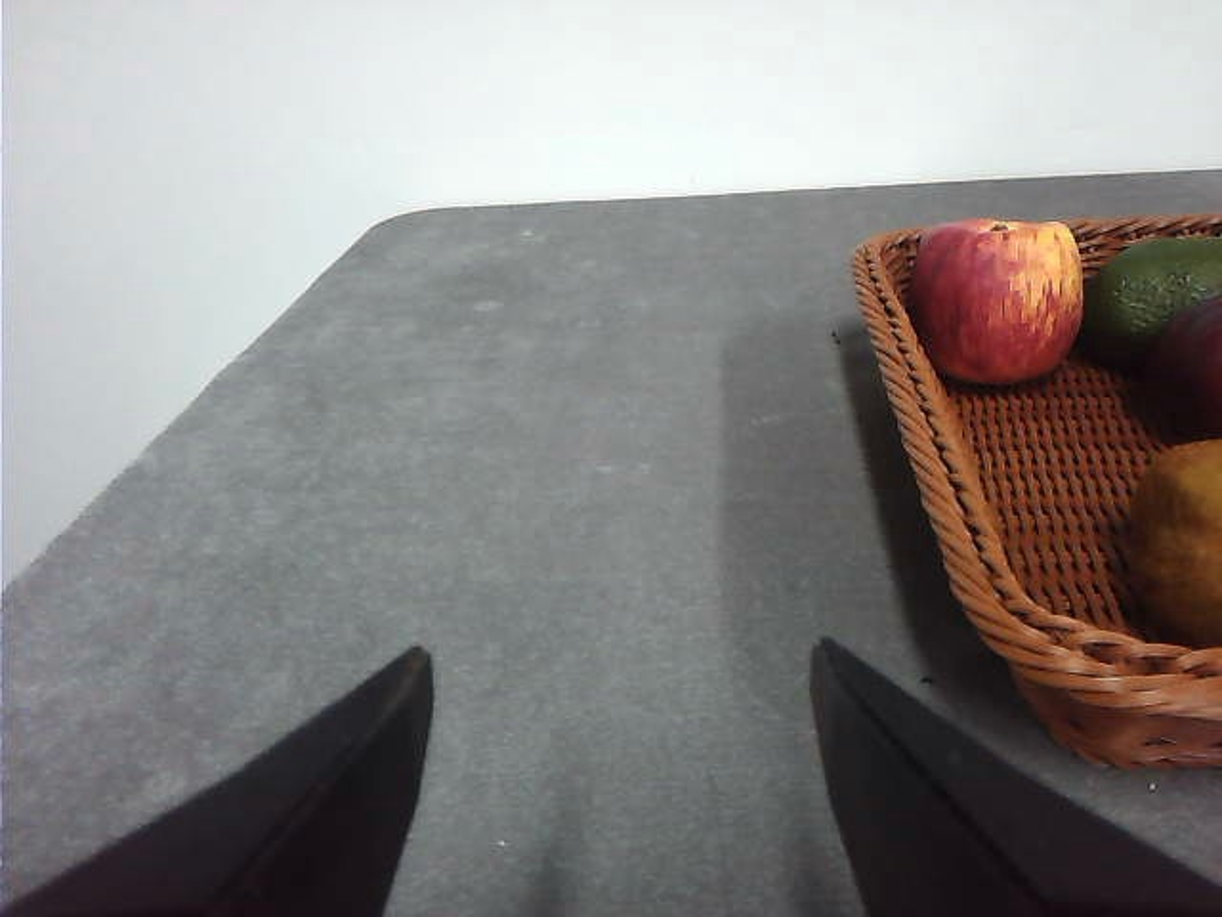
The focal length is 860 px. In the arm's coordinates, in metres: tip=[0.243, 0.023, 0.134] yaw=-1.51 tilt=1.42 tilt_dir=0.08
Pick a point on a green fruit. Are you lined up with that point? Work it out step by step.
Green fruit: at (1156, 287)
Going straight down, the gripper lands: below the picture
Gap right in the picture ≈ 0.216 m
Gap up in the picture ≈ 0.259 m
Picture right, in the arm's axes = (cos(yaw), sin(yaw)) = (cos(-1.51), sin(-1.51)) = (0.061, -0.998)
Picture up, in the arm's axes = (-sin(yaw), cos(yaw)) = (0.998, 0.061)
Move = gap right × picture right + gap up × picture up = 0.216 × (0.061, -0.998) + 0.259 × (0.998, 0.061) = (0.272, -0.200) m
Target = tip + move = (0.243, 0.023) + (0.272, -0.200) = (0.515, -0.177) m
Distance to move = √(0.272² + (-0.200)²) = 0.338 m
Lined up (within 0.02 m)? 0.338 ≥ 0.02, so no
